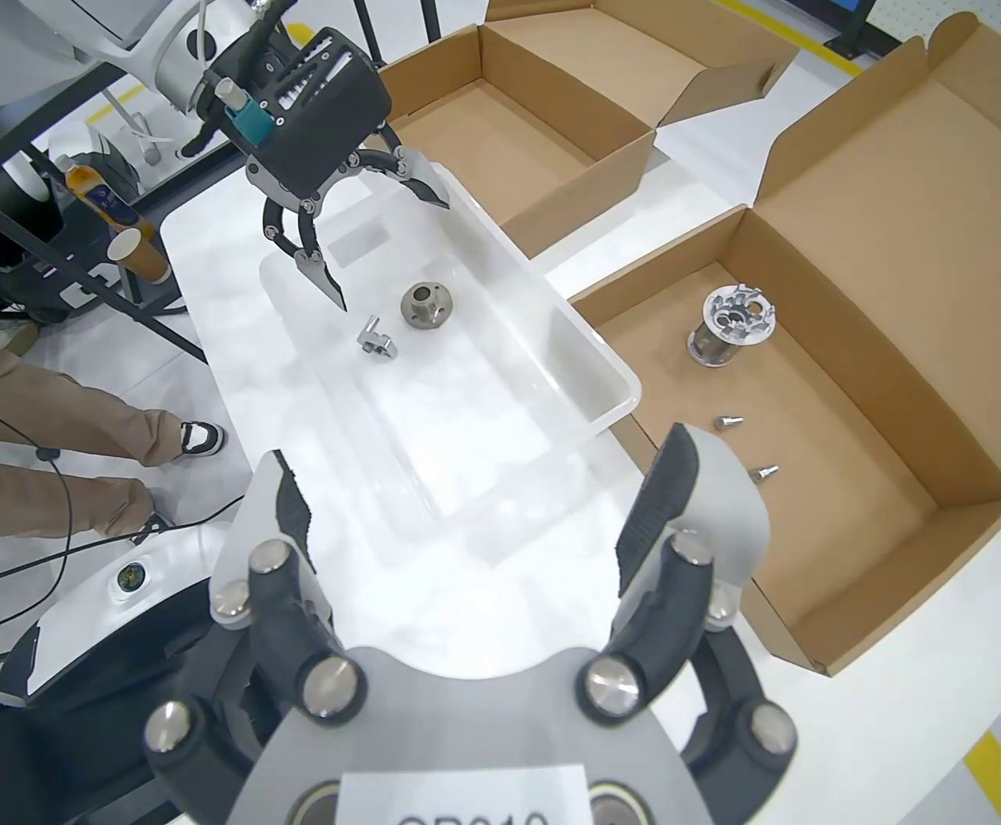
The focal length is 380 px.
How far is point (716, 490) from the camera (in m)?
0.082
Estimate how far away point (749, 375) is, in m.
0.345
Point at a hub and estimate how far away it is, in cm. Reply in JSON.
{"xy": [421, 305], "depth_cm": 38.7}
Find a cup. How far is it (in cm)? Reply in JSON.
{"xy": [139, 255], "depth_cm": 69.6}
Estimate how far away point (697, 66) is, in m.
0.450
